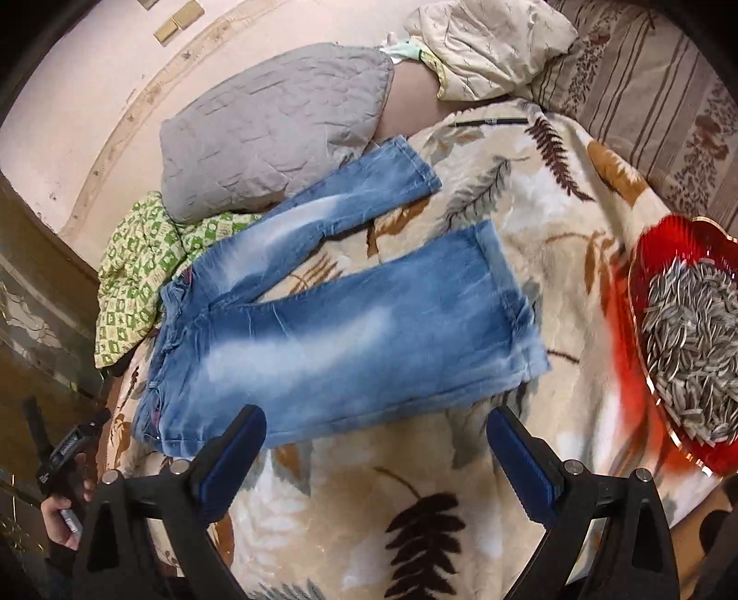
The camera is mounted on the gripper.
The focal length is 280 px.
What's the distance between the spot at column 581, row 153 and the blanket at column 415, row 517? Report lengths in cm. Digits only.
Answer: 45.3
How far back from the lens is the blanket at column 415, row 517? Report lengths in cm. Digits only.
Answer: 16.5
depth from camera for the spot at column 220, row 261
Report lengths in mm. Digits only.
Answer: 462
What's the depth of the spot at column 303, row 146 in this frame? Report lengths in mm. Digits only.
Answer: 402
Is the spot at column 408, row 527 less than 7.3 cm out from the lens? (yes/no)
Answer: No.
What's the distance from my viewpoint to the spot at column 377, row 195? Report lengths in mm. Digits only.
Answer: 374
